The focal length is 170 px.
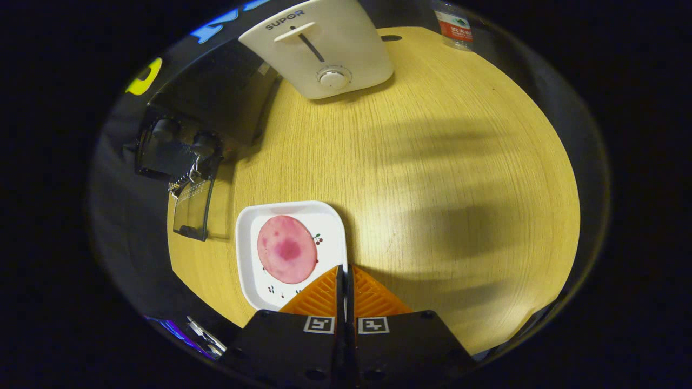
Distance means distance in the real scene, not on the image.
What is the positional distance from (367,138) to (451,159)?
88 mm

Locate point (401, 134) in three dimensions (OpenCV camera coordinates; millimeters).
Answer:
(51, -73, 160)

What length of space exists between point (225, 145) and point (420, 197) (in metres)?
0.27

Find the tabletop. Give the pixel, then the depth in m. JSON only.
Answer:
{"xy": [432, 189], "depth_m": 0.141}

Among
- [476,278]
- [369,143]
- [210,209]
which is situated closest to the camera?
[476,278]

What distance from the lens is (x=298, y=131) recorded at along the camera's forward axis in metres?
0.21

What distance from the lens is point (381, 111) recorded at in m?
0.17

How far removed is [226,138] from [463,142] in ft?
0.95

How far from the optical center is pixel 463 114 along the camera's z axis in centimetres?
14.1

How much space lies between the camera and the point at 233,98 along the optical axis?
0.16m

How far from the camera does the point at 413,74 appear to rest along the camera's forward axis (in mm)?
172

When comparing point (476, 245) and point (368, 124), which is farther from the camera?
point (368, 124)

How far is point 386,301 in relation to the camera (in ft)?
0.29

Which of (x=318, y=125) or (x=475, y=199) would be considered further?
(x=318, y=125)

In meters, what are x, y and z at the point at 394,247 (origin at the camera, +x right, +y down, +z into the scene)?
(0.037, 0.050, 0.141)

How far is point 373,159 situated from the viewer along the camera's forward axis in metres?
0.17

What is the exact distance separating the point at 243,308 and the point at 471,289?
12.12 inches

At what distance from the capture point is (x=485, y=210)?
122 mm
